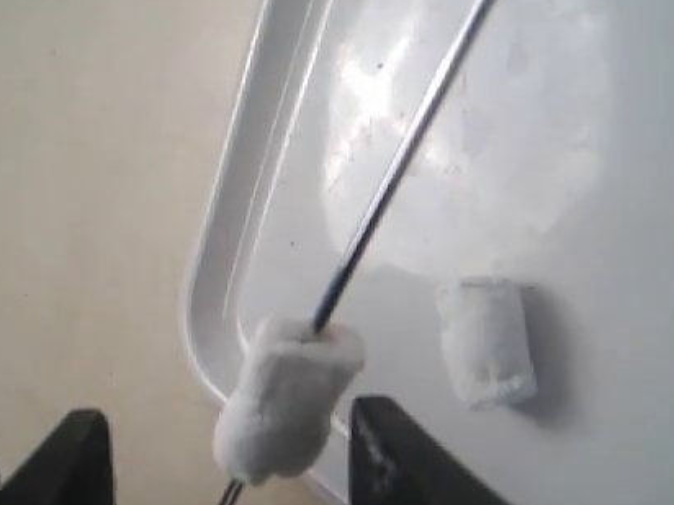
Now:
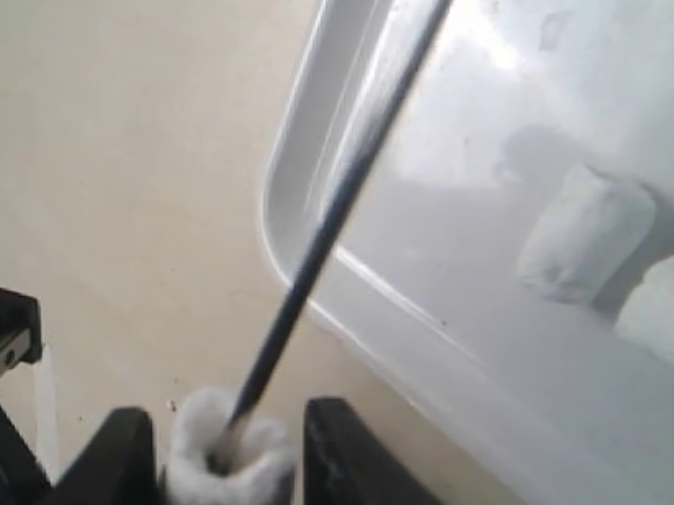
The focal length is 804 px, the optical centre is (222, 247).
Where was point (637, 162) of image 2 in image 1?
[490, 273]
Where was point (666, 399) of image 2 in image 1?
[531, 485]
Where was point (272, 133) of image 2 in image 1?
[193, 246]
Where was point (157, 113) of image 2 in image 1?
[93, 228]
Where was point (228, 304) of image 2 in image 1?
[161, 408]
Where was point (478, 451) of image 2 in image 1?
out of view
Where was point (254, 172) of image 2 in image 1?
[179, 282]
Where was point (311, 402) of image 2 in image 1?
on the gripper
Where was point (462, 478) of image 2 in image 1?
out of view
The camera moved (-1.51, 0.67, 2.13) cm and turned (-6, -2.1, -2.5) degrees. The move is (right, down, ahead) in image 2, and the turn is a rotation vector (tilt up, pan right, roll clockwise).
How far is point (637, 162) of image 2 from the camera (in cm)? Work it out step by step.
Same point in image 1: (490, 273)
Lens distortion: small
Without the rotation = (490, 273) rotated by (6, 2.1, 2.5) degrees = (524, 201)
Parallax in x = 524 - 637 = -113 px
Pixels from centre = 524 - 222 = 302 px
Depth = (focal length · move right - pixels from centre · move ahead) / parallax = (804 · (-1.51) - 302 · 2.13) / (-113) = (-1214.04 - 643.26) / (-113) = -1857.3 / (-113) = 16.4 cm
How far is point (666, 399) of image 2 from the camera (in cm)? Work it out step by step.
Same point in image 1: (531, 485)
Lens distortion: small
Without the rotation = (531, 485) rotated by (6, 2.1, 2.5) degrees = (548, 412)
Parallax in x = 548 - 666 = -118 px
Pixels from centre = 548 - 222 = 326 px
Depth = (focal length · move right - pixels from centre · move ahead) / parallax = (804 · (-1.51) - 326 · 2.13) / (-118) = (-1214.04 - 694.38) / (-118) = -1908.42 / (-118) = 16.2 cm
